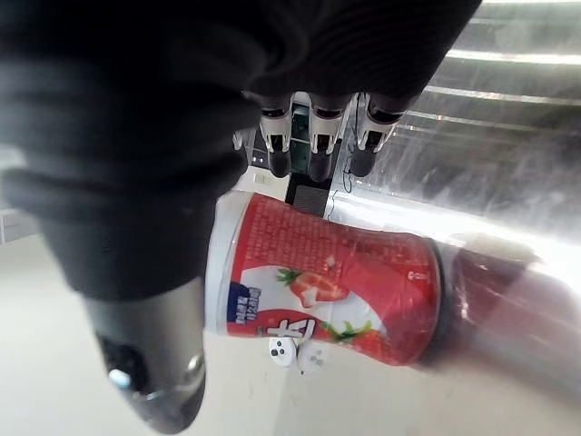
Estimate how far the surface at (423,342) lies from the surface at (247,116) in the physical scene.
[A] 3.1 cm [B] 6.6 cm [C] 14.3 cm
[C] 14.3 cm
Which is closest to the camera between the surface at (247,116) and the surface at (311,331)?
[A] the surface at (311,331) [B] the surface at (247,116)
[B] the surface at (247,116)
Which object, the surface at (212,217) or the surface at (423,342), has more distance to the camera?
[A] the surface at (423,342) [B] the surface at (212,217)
[A] the surface at (423,342)
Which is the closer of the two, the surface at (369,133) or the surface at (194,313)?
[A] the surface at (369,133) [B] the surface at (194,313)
[B] the surface at (194,313)
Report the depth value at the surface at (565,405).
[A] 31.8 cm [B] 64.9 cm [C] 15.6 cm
[C] 15.6 cm
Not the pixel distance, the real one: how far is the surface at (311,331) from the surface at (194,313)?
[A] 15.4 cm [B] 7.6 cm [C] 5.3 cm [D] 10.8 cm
[B] 7.6 cm
